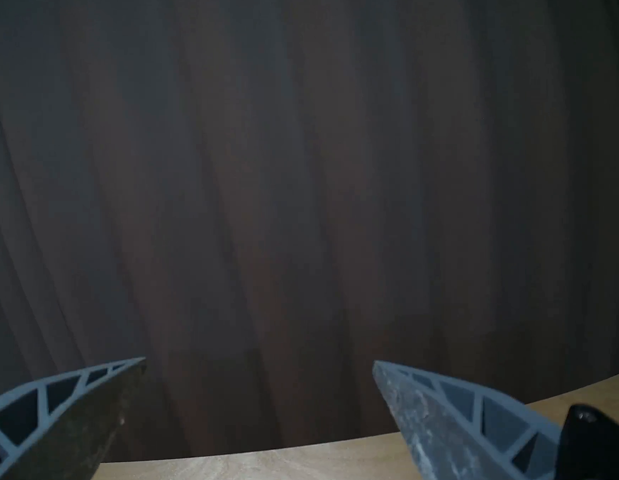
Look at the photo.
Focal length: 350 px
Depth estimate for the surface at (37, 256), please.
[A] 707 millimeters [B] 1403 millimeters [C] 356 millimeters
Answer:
A
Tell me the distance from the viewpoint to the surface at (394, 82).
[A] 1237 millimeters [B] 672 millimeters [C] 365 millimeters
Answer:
B
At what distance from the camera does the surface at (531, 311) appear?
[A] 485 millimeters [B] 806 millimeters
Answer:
B
